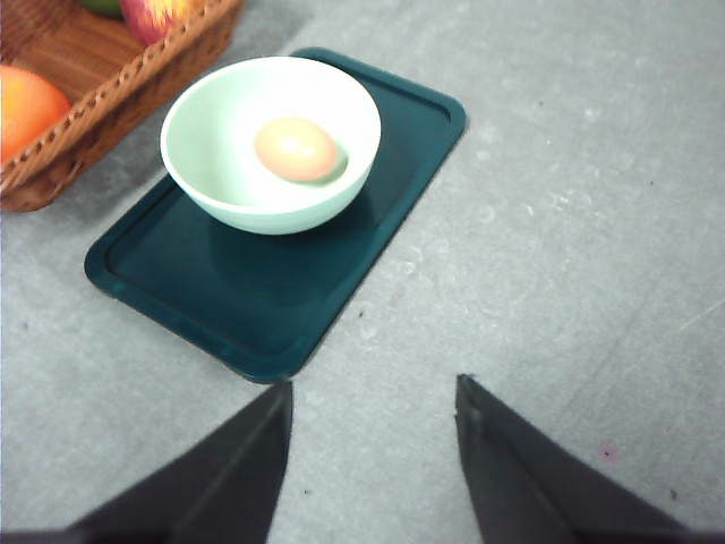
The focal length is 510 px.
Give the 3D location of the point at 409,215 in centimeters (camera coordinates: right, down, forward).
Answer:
(2.7, -3.9, 36.4)

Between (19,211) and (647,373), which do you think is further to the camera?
(19,211)

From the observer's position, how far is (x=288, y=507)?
26.7 cm

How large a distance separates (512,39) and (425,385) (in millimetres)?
336

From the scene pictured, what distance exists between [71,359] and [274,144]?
180mm

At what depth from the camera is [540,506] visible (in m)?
0.07

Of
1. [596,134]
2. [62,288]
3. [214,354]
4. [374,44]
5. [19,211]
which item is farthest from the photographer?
[374,44]

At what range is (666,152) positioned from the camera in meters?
0.40

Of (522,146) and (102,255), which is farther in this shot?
(522,146)

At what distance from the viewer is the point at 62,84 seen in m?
0.42

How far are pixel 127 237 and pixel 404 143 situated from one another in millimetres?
210

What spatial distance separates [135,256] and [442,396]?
21.8 cm

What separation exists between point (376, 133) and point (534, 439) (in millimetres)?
250

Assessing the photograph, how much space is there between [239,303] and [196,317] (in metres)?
0.03

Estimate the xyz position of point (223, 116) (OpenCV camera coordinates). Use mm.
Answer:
(-102, -106, 352)

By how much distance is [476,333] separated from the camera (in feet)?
1.04

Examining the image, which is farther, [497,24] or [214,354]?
[497,24]

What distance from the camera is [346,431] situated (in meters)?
0.29

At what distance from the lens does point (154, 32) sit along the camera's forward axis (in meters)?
0.39

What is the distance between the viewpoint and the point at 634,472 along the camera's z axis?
27.8 centimetres

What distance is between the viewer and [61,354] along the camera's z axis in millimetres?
308

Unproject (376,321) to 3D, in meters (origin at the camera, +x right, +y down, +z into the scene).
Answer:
(0.003, 0.032, 0.321)

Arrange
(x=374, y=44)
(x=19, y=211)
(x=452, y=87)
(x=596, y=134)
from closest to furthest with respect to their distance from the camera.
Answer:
(x=19, y=211) < (x=596, y=134) < (x=452, y=87) < (x=374, y=44)
